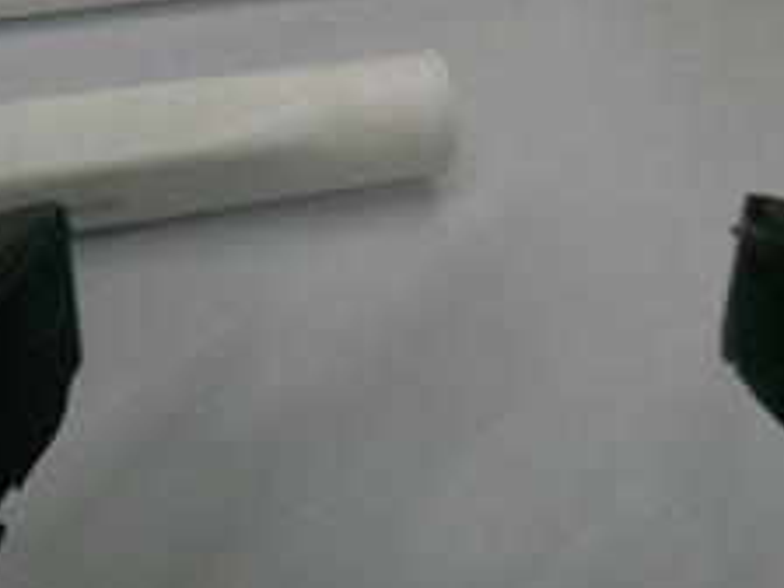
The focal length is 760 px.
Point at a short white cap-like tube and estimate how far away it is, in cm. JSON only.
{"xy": [148, 152], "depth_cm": 12.8}
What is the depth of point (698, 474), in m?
0.123
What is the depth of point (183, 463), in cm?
11.8
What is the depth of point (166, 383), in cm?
12.5
